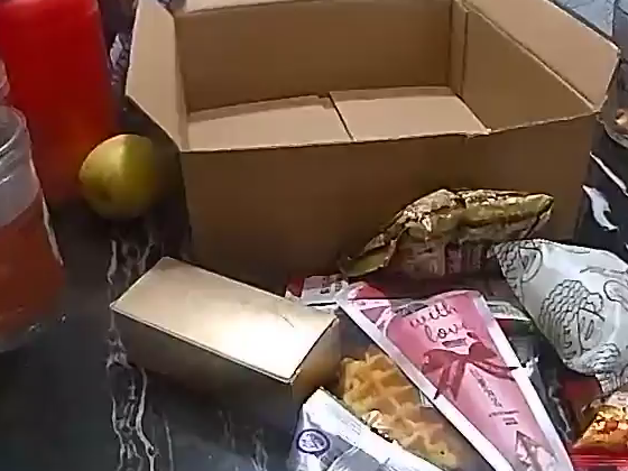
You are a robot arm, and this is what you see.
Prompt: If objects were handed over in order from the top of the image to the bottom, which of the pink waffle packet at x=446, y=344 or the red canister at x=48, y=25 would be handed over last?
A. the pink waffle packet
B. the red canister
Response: A

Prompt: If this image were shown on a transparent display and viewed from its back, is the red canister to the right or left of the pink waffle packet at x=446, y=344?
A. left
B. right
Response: B

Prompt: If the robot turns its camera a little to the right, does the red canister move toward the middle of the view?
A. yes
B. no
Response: B

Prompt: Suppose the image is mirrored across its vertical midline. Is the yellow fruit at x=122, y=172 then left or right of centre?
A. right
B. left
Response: A

